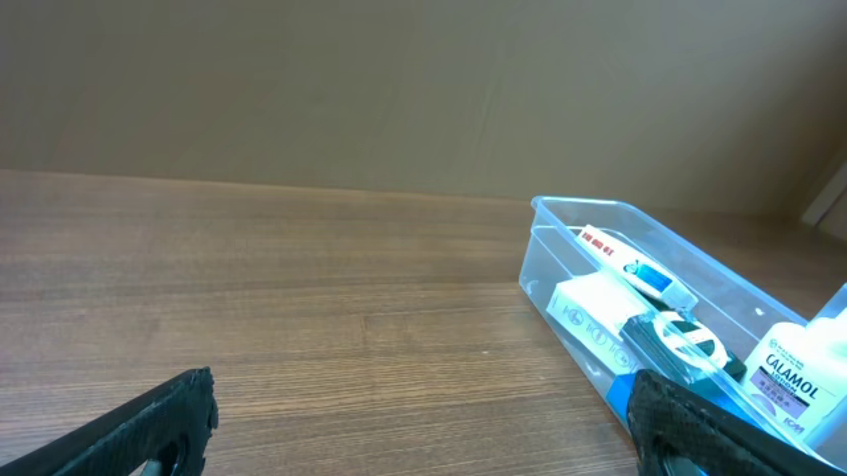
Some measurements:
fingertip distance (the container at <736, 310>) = 38.1 centimeters
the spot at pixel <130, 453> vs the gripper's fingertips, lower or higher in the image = lower
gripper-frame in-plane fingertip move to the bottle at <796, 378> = 25.3 centimeters right, 13.9 centimeters down
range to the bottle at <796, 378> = 28.8 centimeters
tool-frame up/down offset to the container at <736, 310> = 14.2 centimeters down
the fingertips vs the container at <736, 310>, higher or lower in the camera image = lower
